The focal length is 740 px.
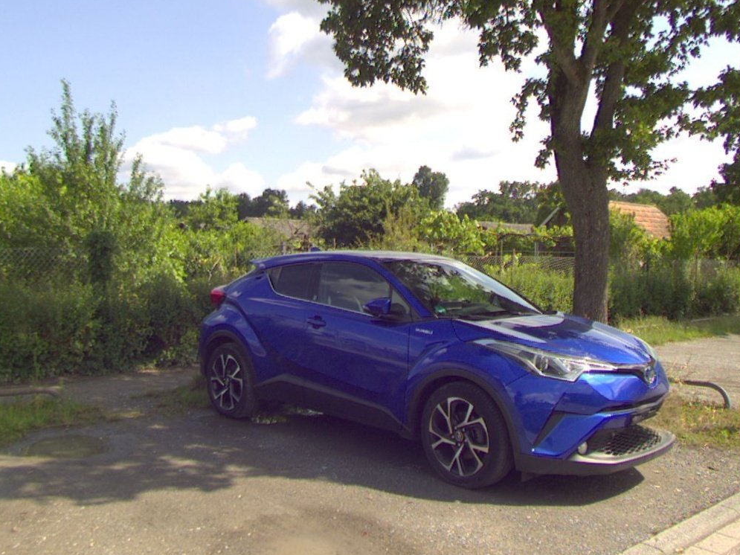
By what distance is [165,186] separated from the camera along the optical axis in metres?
14.3

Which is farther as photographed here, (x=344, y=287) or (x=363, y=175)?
(x=363, y=175)

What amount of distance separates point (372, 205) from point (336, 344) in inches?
841

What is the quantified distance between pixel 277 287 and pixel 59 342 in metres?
3.46

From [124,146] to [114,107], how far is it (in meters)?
1.29

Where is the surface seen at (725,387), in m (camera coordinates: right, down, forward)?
(3.66, 1.09, 8.10)

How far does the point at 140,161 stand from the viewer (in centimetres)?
1337

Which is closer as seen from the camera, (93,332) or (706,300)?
(93,332)

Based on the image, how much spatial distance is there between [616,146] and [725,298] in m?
15.9

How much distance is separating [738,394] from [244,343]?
5.69m

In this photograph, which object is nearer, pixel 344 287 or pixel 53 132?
pixel 344 287

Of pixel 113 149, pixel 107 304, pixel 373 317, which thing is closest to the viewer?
pixel 373 317

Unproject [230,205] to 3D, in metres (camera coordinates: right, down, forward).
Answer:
(-7.33, -3.63, 38.12)

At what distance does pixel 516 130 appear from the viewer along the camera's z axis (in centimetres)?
852

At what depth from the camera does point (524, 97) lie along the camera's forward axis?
26.8 feet

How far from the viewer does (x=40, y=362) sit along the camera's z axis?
830 cm

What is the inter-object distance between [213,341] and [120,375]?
2456 mm

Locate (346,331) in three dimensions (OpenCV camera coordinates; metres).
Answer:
(-0.20, 0.40, 5.73)

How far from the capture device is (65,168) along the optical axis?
466 inches

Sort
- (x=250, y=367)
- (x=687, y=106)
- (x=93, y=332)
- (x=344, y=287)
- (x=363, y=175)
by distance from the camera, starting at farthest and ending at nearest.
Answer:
(x=363, y=175)
(x=93, y=332)
(x=687, y=106)
(x=344, y=287)
(x=250, y=367)

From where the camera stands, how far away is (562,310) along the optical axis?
6135mm

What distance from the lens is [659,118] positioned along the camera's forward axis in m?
7.69

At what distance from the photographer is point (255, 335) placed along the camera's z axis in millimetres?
6514
